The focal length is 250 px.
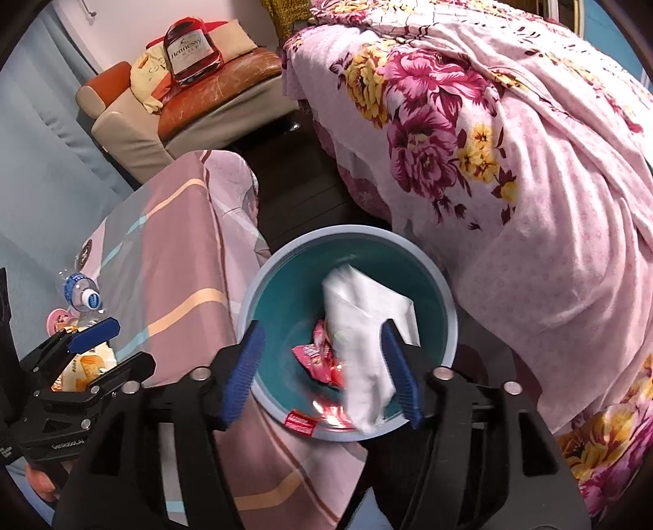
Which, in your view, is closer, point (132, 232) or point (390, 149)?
point (390, 149)

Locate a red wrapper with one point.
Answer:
(314, 355)

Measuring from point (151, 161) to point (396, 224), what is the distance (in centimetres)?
113.0

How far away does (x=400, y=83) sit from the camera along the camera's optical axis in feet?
0.720

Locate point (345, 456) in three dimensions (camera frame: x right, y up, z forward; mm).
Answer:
(34, -291, 296)

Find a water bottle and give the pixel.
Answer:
(82, 294)

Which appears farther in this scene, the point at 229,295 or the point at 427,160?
the point at 229,295

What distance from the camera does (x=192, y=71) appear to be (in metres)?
0.853

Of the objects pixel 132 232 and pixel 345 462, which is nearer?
pixel 345 462

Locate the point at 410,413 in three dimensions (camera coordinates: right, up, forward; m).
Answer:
(0.028, -0.048, 0.066)

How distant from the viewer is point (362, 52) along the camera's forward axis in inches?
10.44

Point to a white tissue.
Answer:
(363,326)

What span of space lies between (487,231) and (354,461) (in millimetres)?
359

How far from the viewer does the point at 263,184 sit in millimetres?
1078

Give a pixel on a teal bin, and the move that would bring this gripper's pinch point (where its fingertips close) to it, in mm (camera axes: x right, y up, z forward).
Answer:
(433,294), offset (116, 4, 118)

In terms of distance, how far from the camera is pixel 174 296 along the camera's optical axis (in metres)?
0.248

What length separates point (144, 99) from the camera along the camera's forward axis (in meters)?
0.851

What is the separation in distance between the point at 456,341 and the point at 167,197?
44.2 cm

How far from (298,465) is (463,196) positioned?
309mm

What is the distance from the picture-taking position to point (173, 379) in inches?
8.00

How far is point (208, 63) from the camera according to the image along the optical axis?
85.8cm
